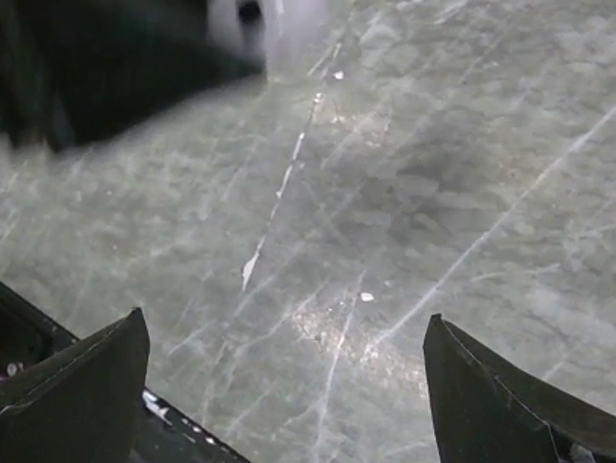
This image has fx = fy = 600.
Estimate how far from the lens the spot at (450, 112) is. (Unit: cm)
The camera is 34.8 cm from the spot at (450, 112).
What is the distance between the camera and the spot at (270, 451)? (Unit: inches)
Estimated at 14.9 in.
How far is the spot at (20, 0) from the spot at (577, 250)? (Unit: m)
Best guess: 0.272 m.
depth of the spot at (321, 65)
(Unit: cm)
About 39.3 cm from the camera.
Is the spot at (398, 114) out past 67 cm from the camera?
No.
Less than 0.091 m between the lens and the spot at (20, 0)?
No.
